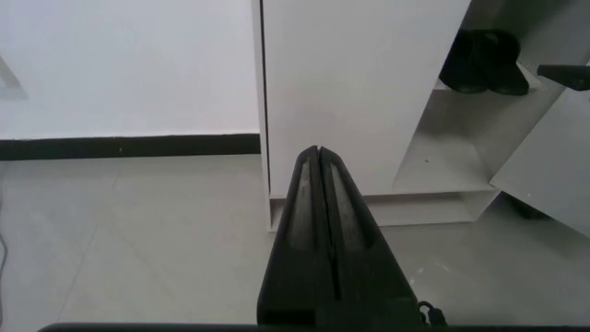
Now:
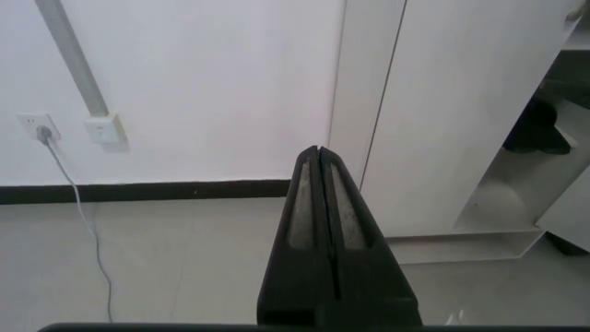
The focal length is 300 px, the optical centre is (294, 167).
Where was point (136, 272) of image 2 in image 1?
[38, 238]
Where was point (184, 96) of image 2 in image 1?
[68, 29]
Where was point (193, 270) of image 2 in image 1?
[102, 235]
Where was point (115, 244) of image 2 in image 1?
[18, 208]
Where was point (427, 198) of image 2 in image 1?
[351, 149]
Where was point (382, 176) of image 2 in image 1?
[285, 119]
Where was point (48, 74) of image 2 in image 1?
out of view
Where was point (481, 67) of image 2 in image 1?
out of view
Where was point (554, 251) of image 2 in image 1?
[515, 213]
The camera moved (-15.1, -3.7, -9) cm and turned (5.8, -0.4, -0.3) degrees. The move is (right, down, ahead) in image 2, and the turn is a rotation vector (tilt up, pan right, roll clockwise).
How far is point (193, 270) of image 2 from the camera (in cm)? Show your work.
In image 1: (102, 235)
Lens distortion: small
Corrected for the turn = (102, 235) rotated by (-5.8, 0.4, 0.3) degrees = (99, 266)
Shift in x = 99 - 193 = -94 px
Pixels from centre = 99 - 294 = -195 px
Depth = (focal length * move right - pixels from centre * move ahead) / shift = (300 * (-15.1) - (-195) * (-9)) / (-94) = (-4530 - 1755) / (-94) = -6285 / (-94) = 66.9 cm
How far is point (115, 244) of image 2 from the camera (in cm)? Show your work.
In image 1: (18, 208)
Lens distortion: too large to triangulate
Estimated depth: about 68.8 cm
